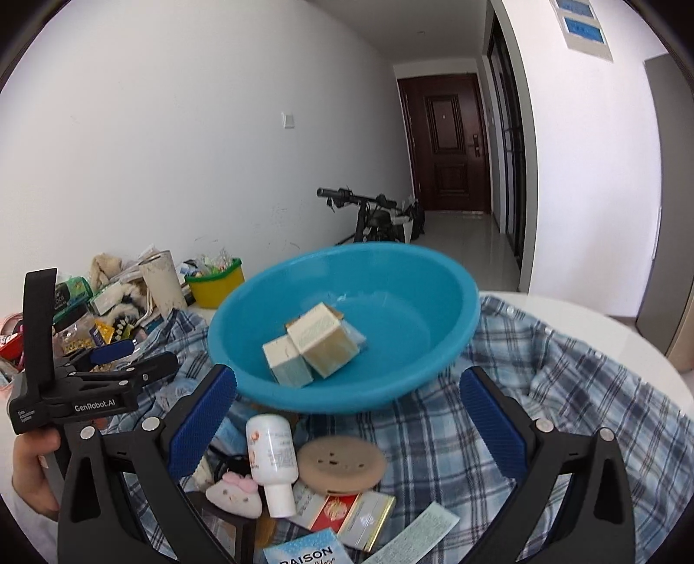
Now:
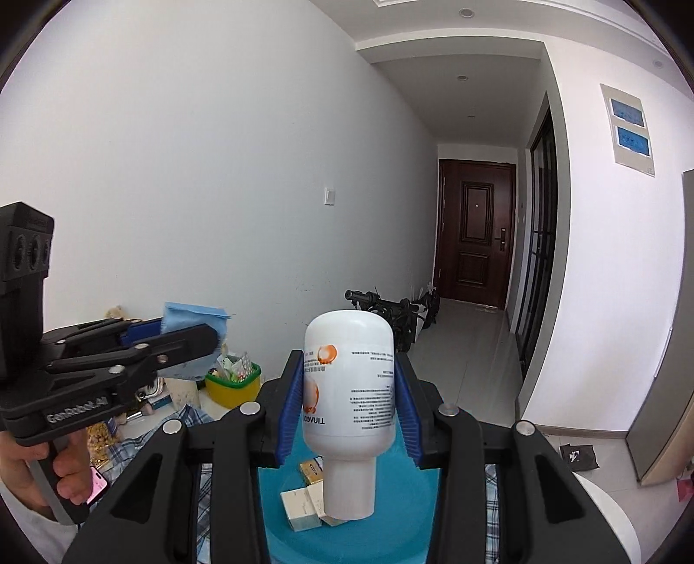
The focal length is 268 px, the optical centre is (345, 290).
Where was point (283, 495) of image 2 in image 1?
[265, 347]
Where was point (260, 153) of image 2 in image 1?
[212, 92]
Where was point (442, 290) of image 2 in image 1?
[425, 202]
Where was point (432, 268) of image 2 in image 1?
[411, 183]
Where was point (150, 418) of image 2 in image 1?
[145, 342]
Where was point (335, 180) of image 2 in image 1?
[290, 105]
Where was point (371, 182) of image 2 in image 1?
[328, 104]
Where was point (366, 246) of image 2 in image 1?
[335, 163]
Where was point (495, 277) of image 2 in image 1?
[476, 183]
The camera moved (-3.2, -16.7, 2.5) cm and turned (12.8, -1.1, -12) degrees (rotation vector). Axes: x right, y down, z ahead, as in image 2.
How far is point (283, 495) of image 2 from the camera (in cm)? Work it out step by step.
Same point in image 1: (265, 347)
Lens distortion: too large to triangulate
Estimated depth ≈ 29.0 cm
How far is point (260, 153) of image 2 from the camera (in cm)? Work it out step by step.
Same point in image 1: (212, 92)
Lens distortion: too large to triangulate
Estimated depth ≈ 89.5 cm
